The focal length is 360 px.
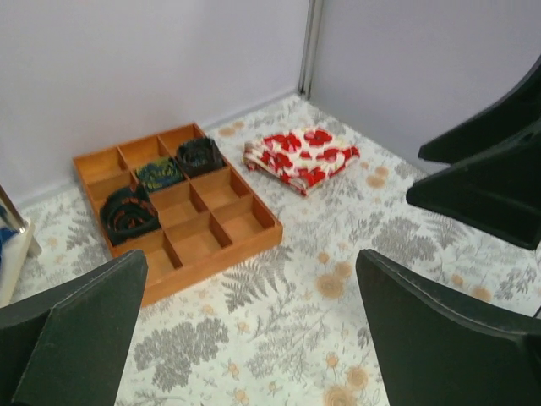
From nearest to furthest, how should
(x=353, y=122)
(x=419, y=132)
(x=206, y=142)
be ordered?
1. (x=206, y=142)
2. (x=419, y=132)
3. (x=353, y=122)

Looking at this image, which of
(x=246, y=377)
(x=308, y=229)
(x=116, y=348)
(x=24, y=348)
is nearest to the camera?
(x=24, y=348)

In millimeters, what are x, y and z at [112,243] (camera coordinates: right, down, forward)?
(-247, 63, 555)

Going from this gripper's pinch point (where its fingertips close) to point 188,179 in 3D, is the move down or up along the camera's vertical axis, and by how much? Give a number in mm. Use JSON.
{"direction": "up", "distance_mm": 63}

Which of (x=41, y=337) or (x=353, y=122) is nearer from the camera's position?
(x=41, y=337)

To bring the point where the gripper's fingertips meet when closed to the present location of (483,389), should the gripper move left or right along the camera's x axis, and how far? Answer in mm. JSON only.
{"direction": "right", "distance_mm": 47}

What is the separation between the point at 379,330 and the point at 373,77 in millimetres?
839

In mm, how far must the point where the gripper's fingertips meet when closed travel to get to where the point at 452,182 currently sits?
152

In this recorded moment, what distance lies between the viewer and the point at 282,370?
484mm

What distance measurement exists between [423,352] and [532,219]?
0.17 m

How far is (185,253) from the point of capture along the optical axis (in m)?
0.60

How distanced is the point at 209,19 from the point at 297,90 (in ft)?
1.22

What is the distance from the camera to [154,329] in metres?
0.51

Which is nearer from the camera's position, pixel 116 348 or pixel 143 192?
pixel 116 348

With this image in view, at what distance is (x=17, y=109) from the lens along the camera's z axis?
0.58 metres

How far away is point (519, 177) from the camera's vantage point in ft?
0.69

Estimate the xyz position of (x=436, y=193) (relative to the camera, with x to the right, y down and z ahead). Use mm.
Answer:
(109, -6, 241)

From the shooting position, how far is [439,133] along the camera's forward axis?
80.1 cm

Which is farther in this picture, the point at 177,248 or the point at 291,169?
the point at 291,169

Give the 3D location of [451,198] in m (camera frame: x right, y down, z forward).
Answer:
(0.117, -0.003, 0.237)

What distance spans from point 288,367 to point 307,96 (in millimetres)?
767

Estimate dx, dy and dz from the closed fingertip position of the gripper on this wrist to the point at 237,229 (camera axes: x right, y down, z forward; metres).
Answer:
(-0.053, 0.027, 0.495)

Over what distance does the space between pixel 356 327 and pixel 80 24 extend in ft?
2.10

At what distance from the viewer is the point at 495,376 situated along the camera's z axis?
0.214ft

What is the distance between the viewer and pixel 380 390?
1.556ft

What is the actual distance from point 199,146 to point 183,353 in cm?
38.2

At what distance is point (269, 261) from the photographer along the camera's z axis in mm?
607
